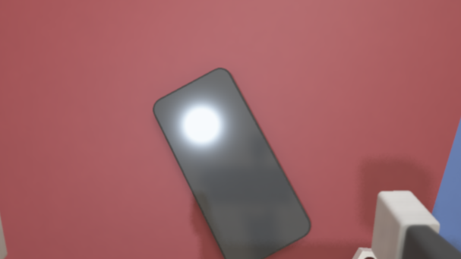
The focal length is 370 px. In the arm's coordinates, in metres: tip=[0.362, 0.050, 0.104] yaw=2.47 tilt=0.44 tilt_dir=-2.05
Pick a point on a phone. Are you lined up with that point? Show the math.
Phone: at (231, 169)
Going straight down, the gripper lands at: (233, 173)
Offset right in the image: about -0.002 m
Offset up in the image: about 0.004 m
Image right, in the arm's axes = (cos(yaw), sin(yaw)) = (cos(2.47), sin(2.47)) = (-0.783, 0.622)
Image up, in the arm's axes = (-sin(yaw), cos(yaw)) = (-0.622, -0.783)
Move = offset right * image right + offset up * image up = -0.002 * (-0.783, 0.622) + 0.004 * (-0.622, -0.783) = (-0.001, -0.004) m
New position = tip + move = (0.362, 0.050) + (-0.001, -0.004) = (0.361, 0.046) m
Length of the move = sqrt((-0.001)^2 + (-0.004)^2) = 0.004 m
Lined up (within 0.02 m)? 0.004 < 0.02, so yes
